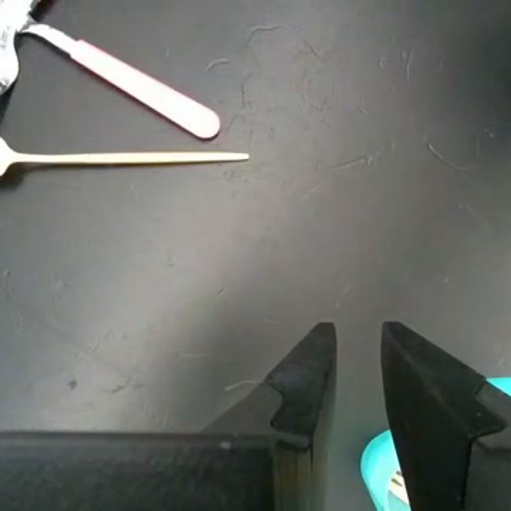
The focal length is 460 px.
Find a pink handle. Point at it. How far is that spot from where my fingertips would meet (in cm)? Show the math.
Where the fingertips would meet: pixel (355, 340), depth ≈ 11.0 cm
Pink handle: pixel (198, 119), depth ≈ 29.0 cm
Forward = object depth − fingertip depth = 29.0 − 11.0 = 18.0 cm
Right of the fingertips ≈ -8.3 cm
Down from the fingertips ≈ -10.8 cm
Straight-line distance = √(forward² + right² + down²) = √(18.0² + (-8.3)² + (-10.8)²) = 22.6 cm
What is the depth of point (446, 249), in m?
0.322
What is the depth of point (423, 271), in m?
0.316
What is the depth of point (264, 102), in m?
0.308
